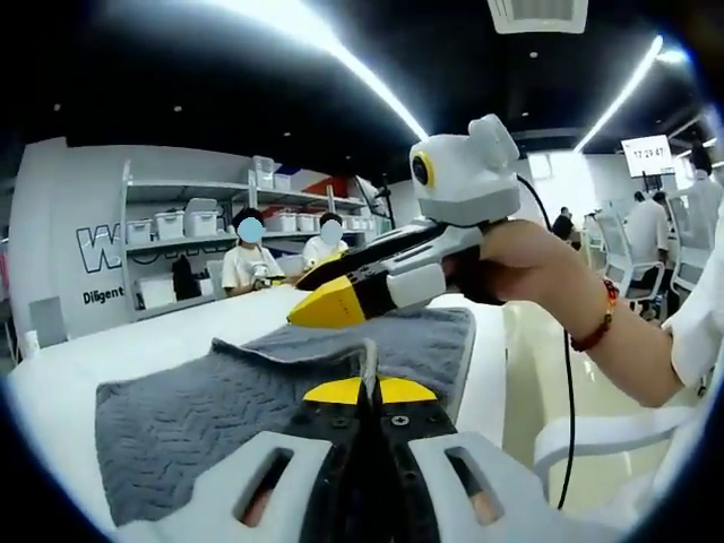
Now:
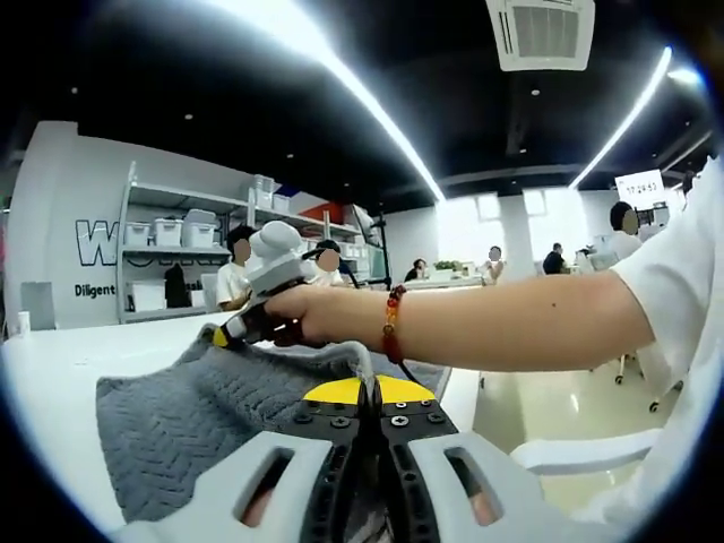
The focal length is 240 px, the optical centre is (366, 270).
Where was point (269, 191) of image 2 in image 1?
[269, 171]
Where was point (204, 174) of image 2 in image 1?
[201, 163]
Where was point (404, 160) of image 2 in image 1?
[405, 128]
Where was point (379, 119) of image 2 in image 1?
[375, 89]
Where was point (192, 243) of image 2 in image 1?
[196, 233]
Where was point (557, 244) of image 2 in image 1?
[564, 208]
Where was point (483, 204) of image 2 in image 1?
hidden
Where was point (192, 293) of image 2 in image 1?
[201, 282]
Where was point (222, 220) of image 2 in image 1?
[224, 205]
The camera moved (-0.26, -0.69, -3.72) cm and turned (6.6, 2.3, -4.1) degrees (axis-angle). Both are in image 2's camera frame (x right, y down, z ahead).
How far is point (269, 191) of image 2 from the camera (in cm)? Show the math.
In image 1: (269, 171)
Lens distortion: too large to triangulate
Depth ≈ 281.4 cm
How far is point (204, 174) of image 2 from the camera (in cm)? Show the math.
In image 1: (201, 163)
Lens distortion: too large to triangulate
Depth ≈ 247.4 cm
